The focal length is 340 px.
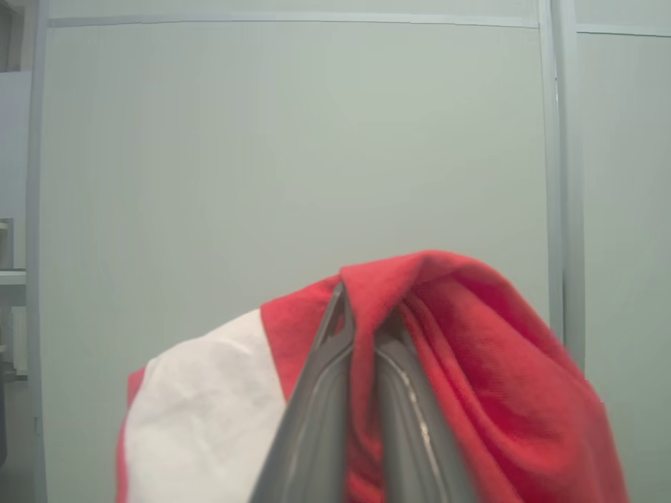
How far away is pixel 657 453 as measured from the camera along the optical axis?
568 millimetres

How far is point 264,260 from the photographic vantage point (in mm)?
631

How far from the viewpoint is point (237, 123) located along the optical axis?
2.146 ft

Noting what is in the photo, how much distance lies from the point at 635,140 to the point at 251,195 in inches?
28.78

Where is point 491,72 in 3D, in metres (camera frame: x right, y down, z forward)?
(0.293, -0.340, 0.636)

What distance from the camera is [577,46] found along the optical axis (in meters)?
0.625

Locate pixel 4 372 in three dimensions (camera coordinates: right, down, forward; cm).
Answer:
(-130.5, 47.8, 138.2)

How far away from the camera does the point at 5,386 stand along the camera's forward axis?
1396 mm

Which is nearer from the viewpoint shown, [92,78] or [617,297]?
[617,297]

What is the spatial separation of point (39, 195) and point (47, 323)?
23.7 centimetres

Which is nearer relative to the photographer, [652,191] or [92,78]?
[652,191]

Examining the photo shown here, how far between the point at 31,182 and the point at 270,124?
0.455 m

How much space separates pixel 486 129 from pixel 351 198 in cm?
28.4

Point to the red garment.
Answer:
[477, 364]

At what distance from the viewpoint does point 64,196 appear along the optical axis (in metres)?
0.660

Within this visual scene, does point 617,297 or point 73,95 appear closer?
point 617,297

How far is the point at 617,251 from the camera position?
0.600 metres

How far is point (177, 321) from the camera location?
2.063 feet
